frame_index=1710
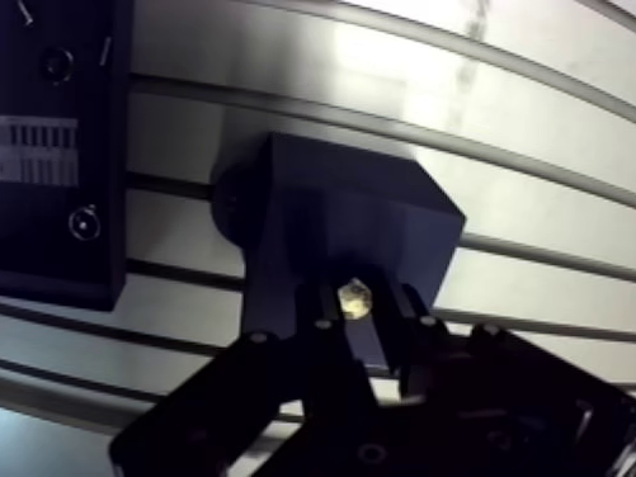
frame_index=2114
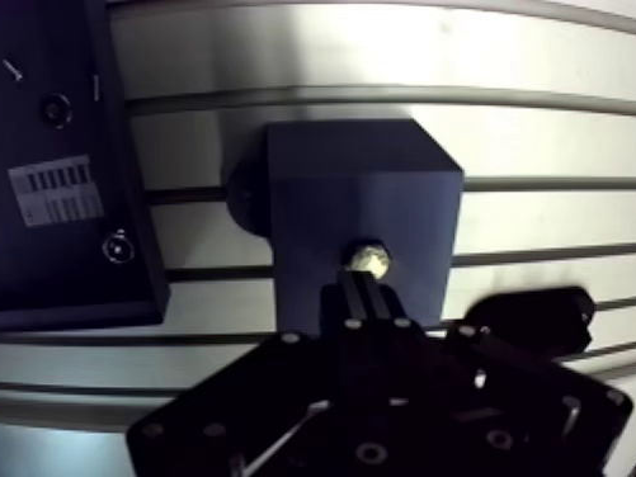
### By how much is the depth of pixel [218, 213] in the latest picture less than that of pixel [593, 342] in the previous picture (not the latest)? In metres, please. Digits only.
0.06

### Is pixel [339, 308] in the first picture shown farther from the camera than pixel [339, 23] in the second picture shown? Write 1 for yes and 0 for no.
0

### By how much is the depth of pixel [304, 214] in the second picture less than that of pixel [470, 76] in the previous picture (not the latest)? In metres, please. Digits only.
0.04

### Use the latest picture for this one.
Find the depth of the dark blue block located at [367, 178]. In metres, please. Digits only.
0.18

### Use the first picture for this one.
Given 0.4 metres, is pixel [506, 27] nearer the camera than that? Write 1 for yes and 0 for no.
1

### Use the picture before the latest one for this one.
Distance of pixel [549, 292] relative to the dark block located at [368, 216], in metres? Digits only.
0.18

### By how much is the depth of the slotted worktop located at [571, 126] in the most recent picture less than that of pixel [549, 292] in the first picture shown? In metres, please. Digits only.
0.04

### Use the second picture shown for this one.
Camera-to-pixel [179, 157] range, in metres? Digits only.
0.24

